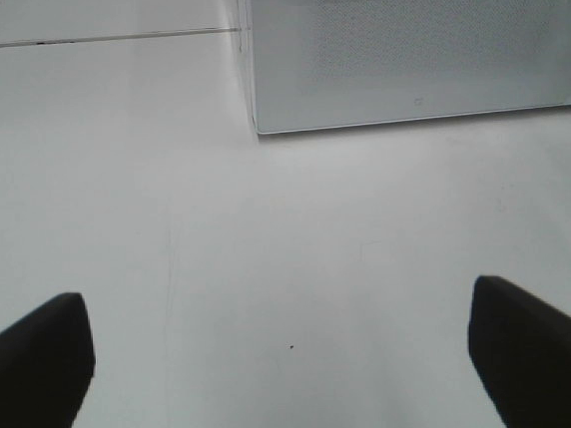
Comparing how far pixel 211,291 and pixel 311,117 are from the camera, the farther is pixel 311,117.
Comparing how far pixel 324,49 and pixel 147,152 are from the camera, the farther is pixel 147,152.
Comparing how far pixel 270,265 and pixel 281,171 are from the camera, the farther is pixel 281,171.
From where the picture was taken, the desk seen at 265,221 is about 46.5 cm away.
